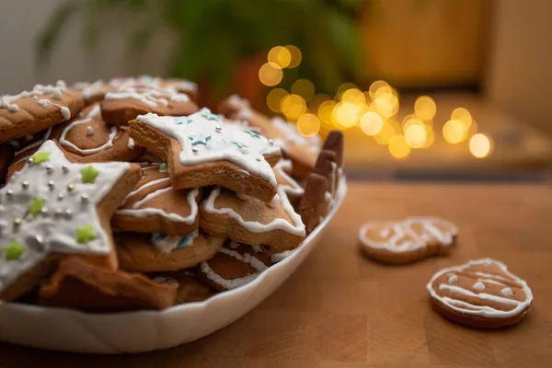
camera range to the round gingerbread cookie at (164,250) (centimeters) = 41.5
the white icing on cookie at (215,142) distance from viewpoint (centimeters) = 44.3
